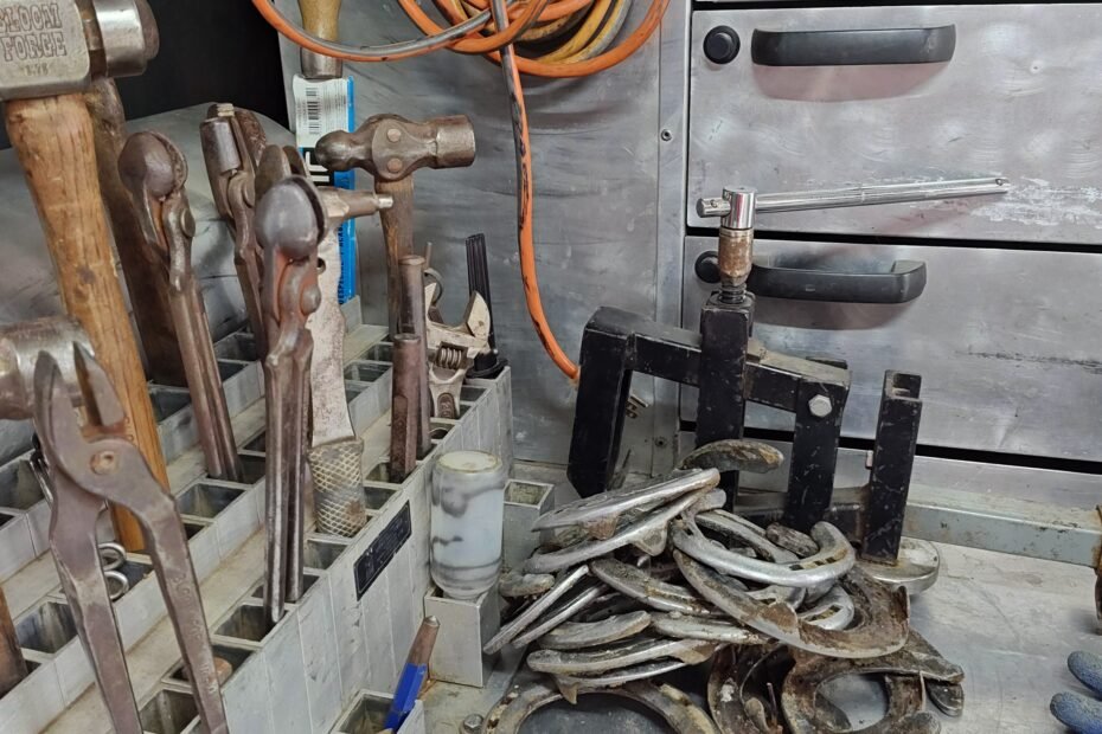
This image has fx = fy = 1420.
**Who's closer to the camera, the black label plate on tool rack at pixel [382, 551] or the metal tongs at pixel [288, 374]?**
The metal tongs

**For my lab report, what is the width of the white plastic bottle at pixel [467, 522]?**
5.4 centimetres

**Estimate depth: the white plastic bottle at pixel [467, 522].**
109.2 centimetres

**Am I right that the ball peen hammer at pixel [397, 169] is wider than 10 centimetres? (Y/N)**
Y

